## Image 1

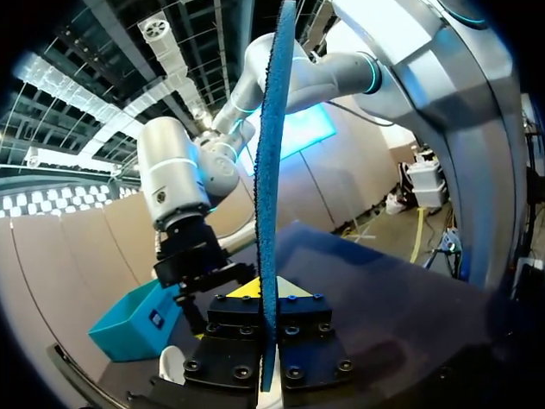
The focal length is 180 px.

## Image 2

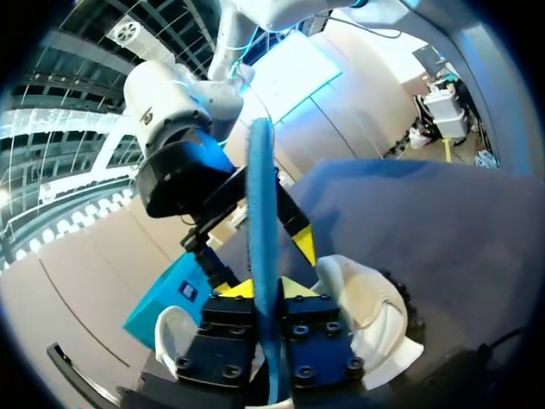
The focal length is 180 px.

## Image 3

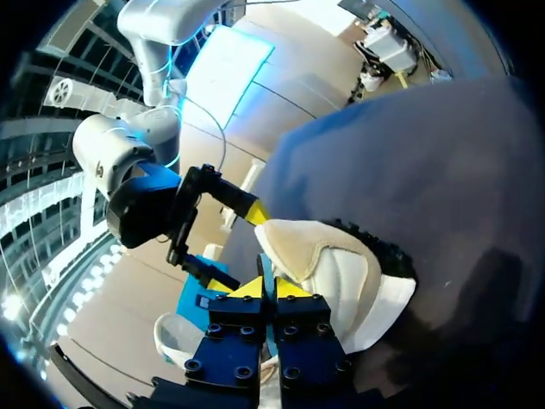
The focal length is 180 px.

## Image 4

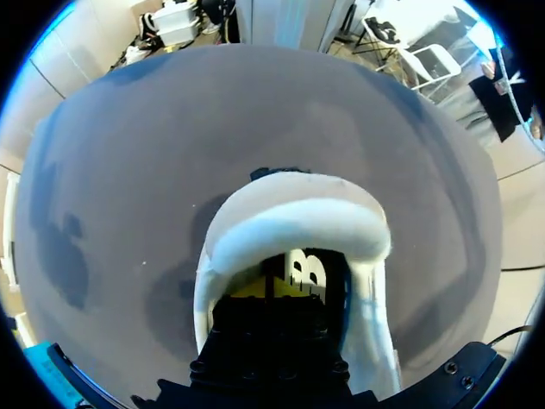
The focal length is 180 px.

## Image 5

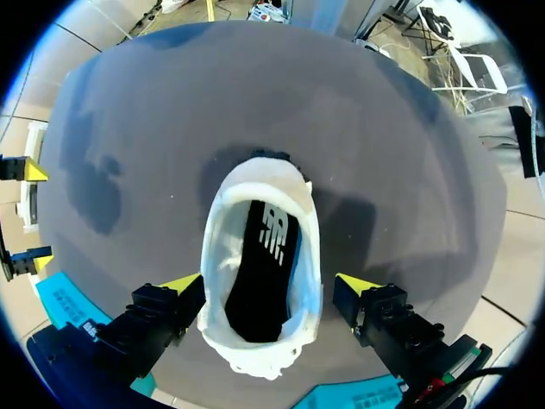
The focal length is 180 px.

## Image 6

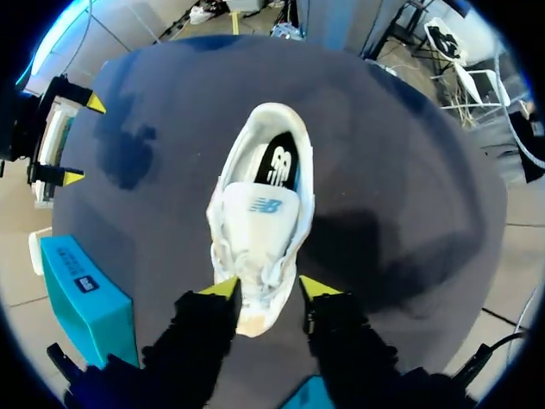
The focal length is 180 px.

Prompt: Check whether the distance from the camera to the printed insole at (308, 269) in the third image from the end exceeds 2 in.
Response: yes

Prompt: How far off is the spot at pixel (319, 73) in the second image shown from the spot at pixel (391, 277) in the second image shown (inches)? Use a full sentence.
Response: As the crow flies, the spot at pixel (391, 277) in the second image shown to the spot at pixel (319, 73) in the second image shown is 72.7 in.

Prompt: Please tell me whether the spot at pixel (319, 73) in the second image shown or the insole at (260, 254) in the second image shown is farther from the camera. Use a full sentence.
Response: Out of the spot at pixel (319, 73) in the second image shown and the insole at (260, 254) in the second image shown, the one further from the camera is the spot at pixel (319, 73) in the second image shown.

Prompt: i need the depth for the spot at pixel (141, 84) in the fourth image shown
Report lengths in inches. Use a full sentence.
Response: Measured from the camera, the spot at pixel (141, 84) in the fourth image shown is 6.7 in away.

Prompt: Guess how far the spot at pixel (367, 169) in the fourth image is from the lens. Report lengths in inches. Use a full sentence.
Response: The range from the camera to the spot at pixel (367, 169) in the fourth image is 6.7 in.

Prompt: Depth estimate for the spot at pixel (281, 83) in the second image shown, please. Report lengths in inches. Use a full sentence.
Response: Along the camera's viewing axis, the spot at pixel (281, 83) in the second image shown is 59.7 in out.

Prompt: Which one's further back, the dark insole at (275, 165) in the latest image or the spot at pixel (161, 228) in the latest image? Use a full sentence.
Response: Checking the dark insole at (275, 165) in the latest image against the spot at pixel (161, 228) in the latest image, the farther from the camera turns out to be the spot at pixel (161, 228) in the latest image.

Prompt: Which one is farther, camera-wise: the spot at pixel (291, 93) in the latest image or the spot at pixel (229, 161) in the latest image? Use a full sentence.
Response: Given the spot at pixel (291, 93) in the latest image and the spot at pixel (229, 161) in the latest image, the farther one from the lens is the spot at pixel (291, 93) in the latest image.

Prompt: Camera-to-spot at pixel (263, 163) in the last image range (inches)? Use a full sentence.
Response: Along the camera's viewing axis, the spot at pixel (263, 163) in the last image is 8.3 in out.

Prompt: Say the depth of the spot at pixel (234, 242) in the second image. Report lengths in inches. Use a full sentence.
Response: The depth of the spot at pixel (234, 242) in the second image is 31.9 in.

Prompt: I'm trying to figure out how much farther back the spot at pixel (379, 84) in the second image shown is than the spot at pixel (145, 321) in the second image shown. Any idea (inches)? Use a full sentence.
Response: Along the optical axis, the spot at pixel (379, 84) in the second image shown is offset behind the spot at pixel (145, 321) in the second image shown by 54.9 in.

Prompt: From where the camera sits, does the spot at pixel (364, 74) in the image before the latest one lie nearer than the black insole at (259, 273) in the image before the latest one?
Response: no

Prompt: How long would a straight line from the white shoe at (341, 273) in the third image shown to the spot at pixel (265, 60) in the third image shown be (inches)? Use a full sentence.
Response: The spot at pixel (265, 60) in the third image shown lies at a distance from the white shoe at (341, 273) in the third image shown of about 75.1 in.

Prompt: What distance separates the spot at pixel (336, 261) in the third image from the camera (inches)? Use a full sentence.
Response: The scene depth at the spot at pixel (336, 261) in the third image is 3.6 in.

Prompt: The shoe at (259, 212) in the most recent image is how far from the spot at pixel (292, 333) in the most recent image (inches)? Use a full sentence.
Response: The direct distance between the spot at pixel (292, 333) in the most recent image and the shoe at (259, 212) in the most recent image works out to 9.1 in.

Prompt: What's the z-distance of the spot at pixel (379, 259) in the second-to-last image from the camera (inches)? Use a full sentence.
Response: The camera is separated from the spot at pixel (379, 259) in the second-to-last image by 8.5 in.

